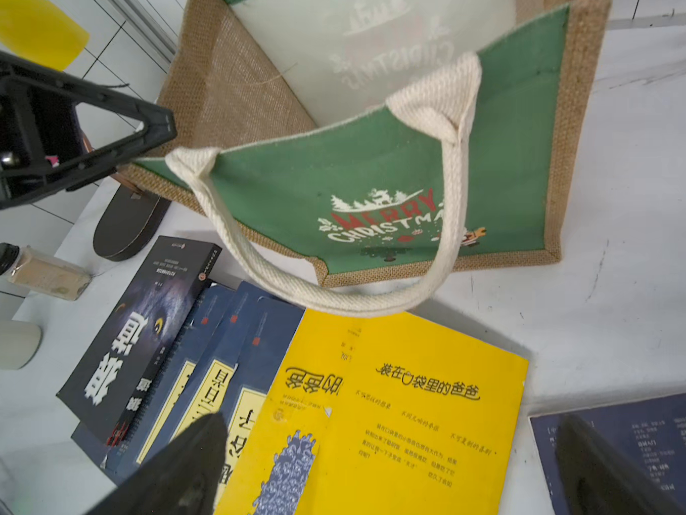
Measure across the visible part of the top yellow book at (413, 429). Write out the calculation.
Physical size ≈ 21.6 cm
Edges: (255, 426), (513, 432)
Size in pixels = sqrt((513 - 255)^2 + (432 - 426)^2) = 258 px
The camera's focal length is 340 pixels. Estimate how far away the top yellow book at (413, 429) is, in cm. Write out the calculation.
Distance from the camera = focal length * physical size / size in pixels = 340 * 21.6 / 258 = 28.5 cm
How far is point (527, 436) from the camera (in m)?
0.274
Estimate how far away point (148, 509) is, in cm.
6.3
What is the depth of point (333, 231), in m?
0.273
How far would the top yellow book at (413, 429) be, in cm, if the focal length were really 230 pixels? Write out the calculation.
Distance from the camera = focal length * physical size / size in pixels = 230 * 21.6 / 258 = 19.3 cm
